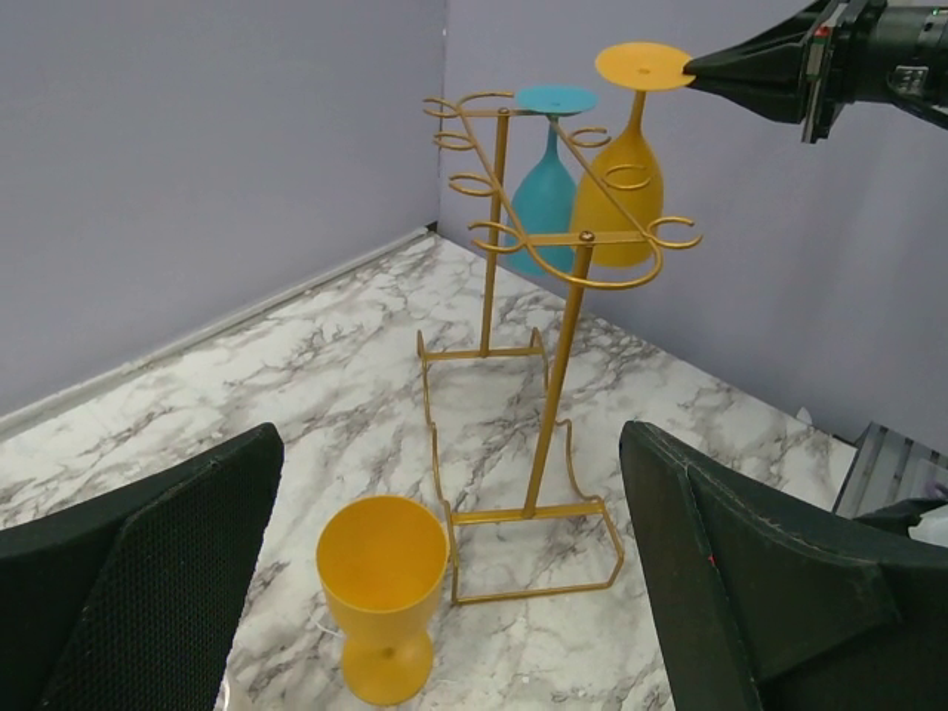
The gold rack near x=581, y=267 is at a depth of 14.2 inches.
I need to move sideways to line up with the gold rack near x=581, y=267, and the move is 2.8 inches right.
